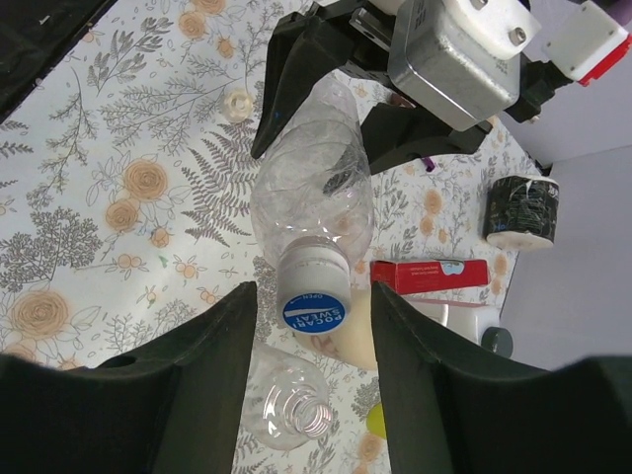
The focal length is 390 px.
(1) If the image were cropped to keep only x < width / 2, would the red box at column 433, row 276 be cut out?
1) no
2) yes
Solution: 2
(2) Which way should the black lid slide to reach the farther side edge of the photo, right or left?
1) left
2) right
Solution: 1
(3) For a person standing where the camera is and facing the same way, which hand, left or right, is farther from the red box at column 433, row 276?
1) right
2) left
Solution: 2
